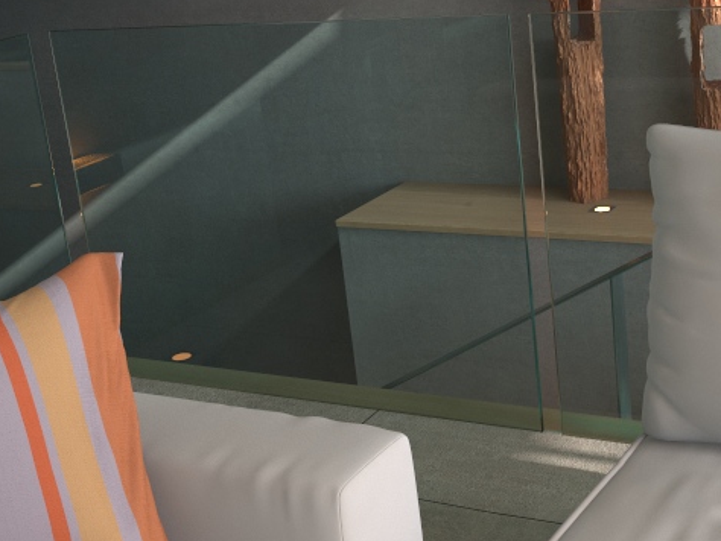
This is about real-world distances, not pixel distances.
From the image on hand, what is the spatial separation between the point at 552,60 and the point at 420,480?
97 centimetres

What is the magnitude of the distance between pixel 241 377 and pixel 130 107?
77 cm

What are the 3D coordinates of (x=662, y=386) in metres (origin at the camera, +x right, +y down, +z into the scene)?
(0.48, 0.18, 2.11)

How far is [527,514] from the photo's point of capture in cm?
279

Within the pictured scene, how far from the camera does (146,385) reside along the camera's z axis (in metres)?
3.73

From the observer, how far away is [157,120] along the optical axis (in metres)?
3.45

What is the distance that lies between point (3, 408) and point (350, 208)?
1.55 metres

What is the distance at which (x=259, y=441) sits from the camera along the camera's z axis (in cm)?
190

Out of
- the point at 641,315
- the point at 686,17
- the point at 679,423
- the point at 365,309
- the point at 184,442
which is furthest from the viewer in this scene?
the point at 365,309

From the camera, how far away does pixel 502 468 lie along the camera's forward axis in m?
3.00

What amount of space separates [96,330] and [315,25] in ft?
4.66

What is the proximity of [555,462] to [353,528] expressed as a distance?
1.30 meters

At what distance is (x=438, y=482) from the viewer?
2970 mm

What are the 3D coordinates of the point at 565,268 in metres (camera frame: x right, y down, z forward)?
(0.45, -0.01, 2.98)

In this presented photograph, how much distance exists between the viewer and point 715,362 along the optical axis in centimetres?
204

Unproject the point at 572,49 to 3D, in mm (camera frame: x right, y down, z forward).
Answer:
(444, -463, 2798)

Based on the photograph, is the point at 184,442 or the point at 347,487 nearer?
the point at 347,487

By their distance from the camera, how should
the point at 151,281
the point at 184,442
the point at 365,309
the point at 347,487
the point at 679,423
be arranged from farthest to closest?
the point at 151,281
the point at 365,309
the point at 679,423
the point at 184,442
the point at 347,487

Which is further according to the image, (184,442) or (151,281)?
(151,281)

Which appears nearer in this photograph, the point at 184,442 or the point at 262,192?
the point at 184,442

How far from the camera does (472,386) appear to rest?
10.5 feet

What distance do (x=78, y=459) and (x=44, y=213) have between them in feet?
6.36

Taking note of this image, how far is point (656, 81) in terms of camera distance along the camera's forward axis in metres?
2.73
